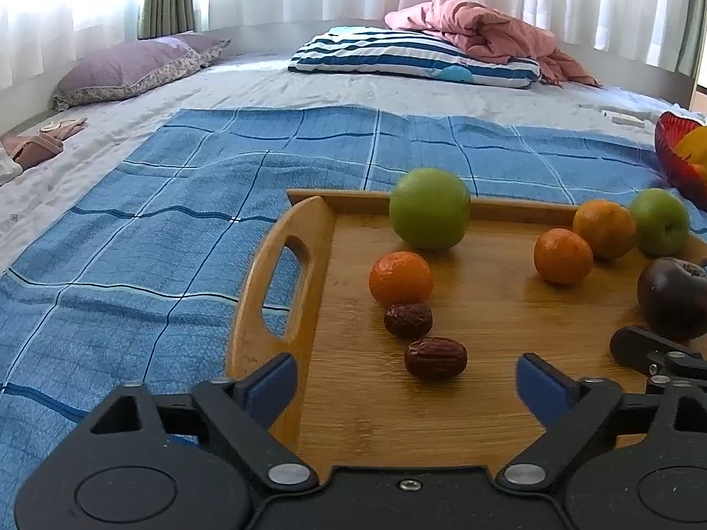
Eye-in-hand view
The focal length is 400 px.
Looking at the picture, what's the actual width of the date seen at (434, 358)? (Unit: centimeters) 3.1 cm
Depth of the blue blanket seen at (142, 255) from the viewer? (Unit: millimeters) 258 mm
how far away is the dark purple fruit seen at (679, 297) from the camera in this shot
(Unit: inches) 8.1 in
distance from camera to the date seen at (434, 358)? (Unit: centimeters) 18.5 cm
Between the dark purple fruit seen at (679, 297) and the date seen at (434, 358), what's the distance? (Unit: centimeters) 15.7 cm
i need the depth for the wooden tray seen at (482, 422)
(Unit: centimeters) 17.6 cm
